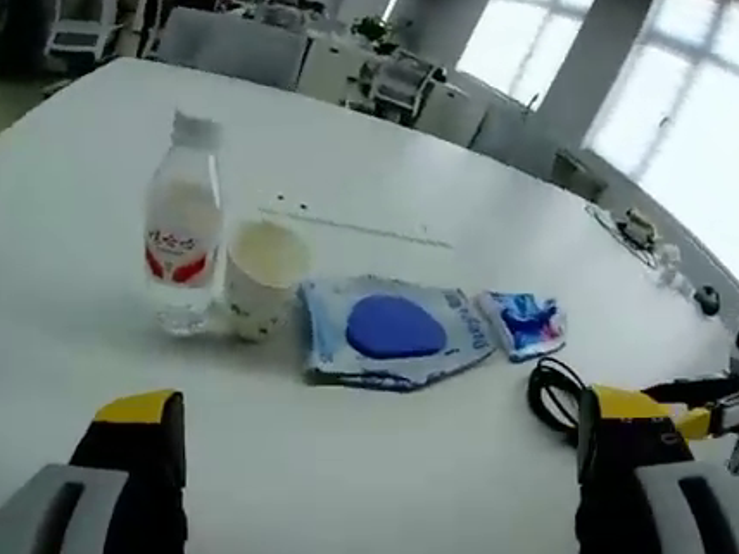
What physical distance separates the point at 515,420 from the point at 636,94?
113.17 inches

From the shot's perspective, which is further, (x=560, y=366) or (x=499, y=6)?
(x=499, y=6)

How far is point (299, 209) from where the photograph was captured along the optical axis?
1.548 feet

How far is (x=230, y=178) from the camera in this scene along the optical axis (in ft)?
1.51

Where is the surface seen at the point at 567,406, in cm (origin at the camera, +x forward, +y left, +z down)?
(37.1, -23.2, 16.1)

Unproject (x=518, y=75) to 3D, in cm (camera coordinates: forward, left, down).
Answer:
(309.9, -153.8, -203.8)

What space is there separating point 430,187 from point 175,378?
0.61m

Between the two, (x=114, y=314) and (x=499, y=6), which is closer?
(x=114, y=314)

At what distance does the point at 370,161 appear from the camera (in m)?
0.70

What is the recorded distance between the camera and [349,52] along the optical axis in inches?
107.41

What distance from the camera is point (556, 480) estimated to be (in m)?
0.28

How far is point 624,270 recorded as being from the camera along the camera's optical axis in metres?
0.89

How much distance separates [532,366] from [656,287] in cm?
91.3

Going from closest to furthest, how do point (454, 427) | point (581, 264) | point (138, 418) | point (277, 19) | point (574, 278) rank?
point (138, 418) → point (454, 427) → point (574, 278) → point (581, 264) → point (277, 19)

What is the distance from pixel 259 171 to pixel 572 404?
0.53 m

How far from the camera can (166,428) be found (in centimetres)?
8.0

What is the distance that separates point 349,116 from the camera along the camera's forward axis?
0.90 metres
